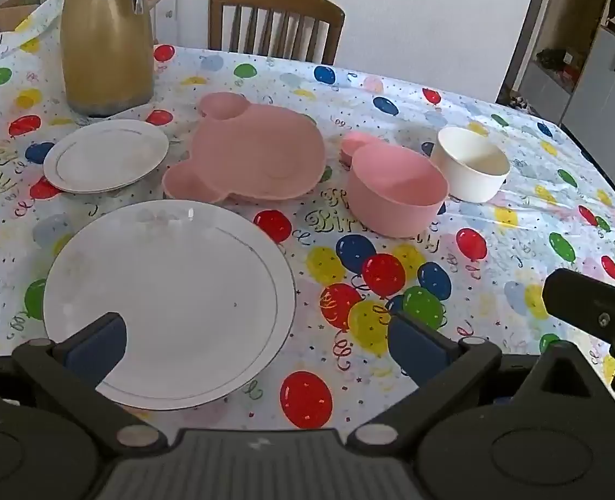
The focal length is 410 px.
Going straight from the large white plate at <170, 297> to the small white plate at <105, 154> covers 8.9 inches.
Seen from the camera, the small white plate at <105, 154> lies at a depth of 17.4 inches.
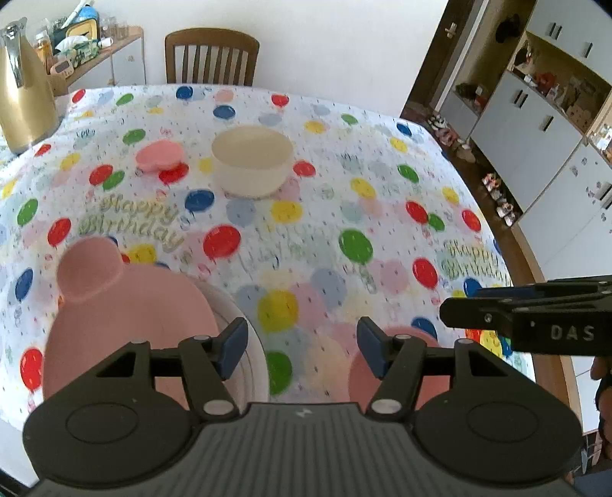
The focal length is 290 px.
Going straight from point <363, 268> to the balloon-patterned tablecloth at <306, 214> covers 4.1 inches.
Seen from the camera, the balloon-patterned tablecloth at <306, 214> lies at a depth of 15.0 inches.
